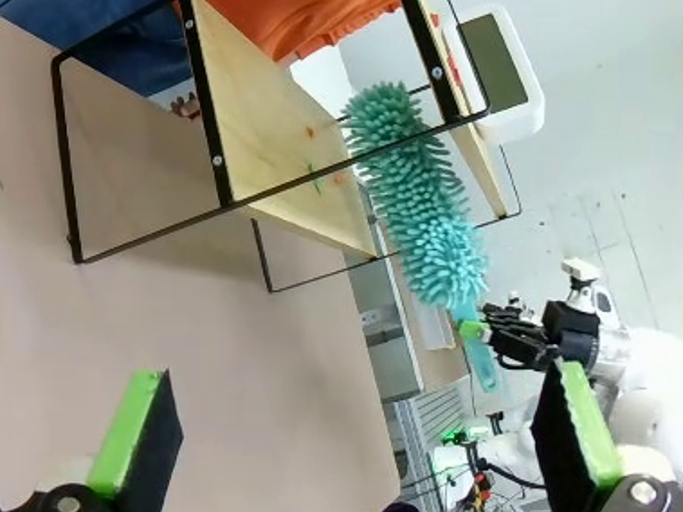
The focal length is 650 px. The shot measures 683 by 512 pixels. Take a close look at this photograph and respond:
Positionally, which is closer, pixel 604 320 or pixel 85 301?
pixel 85 301

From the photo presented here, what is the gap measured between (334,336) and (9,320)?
79.8 centimetres

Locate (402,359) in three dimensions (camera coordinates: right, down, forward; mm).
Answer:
(227, 379, 2351)

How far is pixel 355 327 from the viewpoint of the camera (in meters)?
1.37

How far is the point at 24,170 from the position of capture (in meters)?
0.53

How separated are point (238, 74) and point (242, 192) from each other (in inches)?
5.92

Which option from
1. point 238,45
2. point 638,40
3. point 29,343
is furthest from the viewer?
point 638,40

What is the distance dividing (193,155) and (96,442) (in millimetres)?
476

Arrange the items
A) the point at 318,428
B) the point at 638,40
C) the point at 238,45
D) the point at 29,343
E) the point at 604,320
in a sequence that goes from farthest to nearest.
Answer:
the point at 638,40
the point at 318,428
the point at 604,320
the point at 238,45
the point at 29,343

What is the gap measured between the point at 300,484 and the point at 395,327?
155.9 centimetres

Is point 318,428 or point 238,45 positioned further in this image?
point 318,428

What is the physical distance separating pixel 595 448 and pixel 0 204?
1.664 feet

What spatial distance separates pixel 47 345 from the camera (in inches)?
19.41

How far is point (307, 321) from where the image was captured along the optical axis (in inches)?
42.82

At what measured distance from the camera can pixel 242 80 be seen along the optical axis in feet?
2.01

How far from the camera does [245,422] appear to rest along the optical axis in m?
0.77

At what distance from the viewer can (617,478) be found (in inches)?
4.19

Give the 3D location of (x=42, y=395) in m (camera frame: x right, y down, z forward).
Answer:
(-0.232, 0.112, 0.466)

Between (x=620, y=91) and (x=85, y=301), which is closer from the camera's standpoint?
(x=85, y=301)

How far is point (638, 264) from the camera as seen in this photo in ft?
12.64

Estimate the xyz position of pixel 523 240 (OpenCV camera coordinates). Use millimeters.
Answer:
(1190, -92, 4135)

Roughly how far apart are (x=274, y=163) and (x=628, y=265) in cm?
377.2

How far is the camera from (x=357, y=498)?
103.5cm
